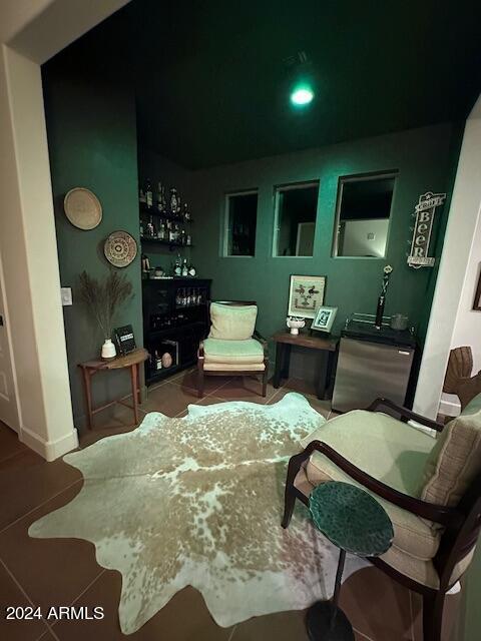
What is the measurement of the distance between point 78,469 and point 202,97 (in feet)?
9.91

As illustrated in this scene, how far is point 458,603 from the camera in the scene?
3.79 ft

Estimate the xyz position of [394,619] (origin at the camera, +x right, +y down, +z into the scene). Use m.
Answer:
(0.66, 1.28, 1.11)

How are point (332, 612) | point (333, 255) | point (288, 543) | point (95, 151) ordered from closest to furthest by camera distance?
1. point (332, 612)
2. point (288, 543)
3. point (95, 151)
4. point (333, 255)

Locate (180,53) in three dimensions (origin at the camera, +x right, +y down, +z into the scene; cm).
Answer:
(-40, -178, 174)

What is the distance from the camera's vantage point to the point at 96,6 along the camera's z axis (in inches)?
46.4

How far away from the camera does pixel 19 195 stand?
1.52 meters

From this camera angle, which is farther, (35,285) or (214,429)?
(214,429)

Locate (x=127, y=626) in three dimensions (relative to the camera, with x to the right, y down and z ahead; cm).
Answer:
(-45, 123, 104)

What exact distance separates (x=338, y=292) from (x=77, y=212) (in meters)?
2.73

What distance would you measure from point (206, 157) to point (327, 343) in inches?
109

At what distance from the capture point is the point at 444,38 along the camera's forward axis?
153 cm

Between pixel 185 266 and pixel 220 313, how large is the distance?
1090mm

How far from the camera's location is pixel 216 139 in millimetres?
2873

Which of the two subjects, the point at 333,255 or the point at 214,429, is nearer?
the point at 214,429

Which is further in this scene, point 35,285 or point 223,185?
point 223,185

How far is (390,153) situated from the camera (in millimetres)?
2689

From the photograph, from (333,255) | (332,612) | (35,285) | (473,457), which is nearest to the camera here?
(473,457)

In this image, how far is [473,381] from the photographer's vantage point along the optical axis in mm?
1946

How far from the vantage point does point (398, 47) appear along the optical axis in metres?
1.61

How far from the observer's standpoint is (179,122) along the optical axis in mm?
2553

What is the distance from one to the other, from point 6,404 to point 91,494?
120 centimetres

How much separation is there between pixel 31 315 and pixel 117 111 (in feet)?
5.87
